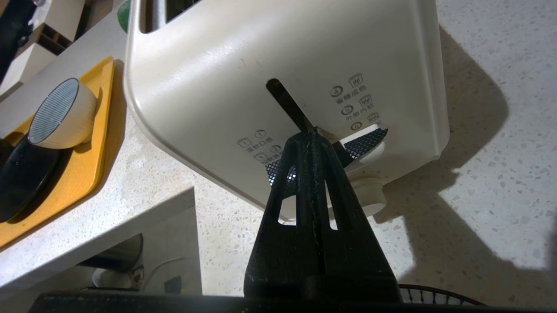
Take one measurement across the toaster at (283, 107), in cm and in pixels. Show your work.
True span ≈ 13.7 cm
Edge pixels: (130, 107), (446, 107)
Apparent span = 446 − 130 = 316 px
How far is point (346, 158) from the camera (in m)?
0.135
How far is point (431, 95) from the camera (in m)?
0.119
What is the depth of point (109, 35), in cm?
55.1
